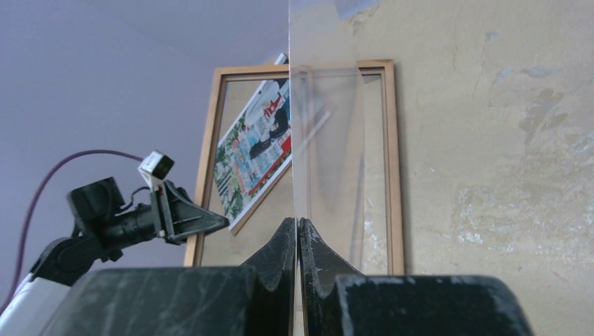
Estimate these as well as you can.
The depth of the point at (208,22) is 30.6 in.
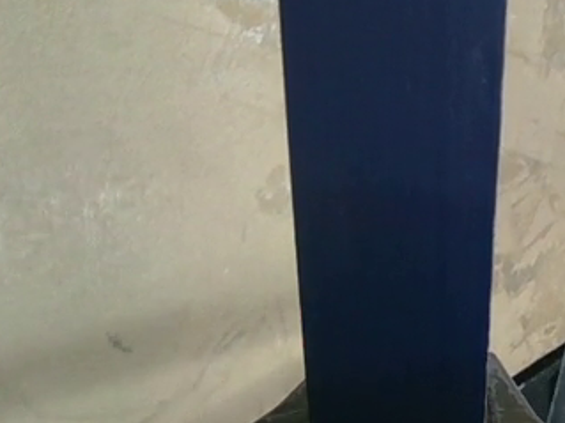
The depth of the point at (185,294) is 12.6 in.
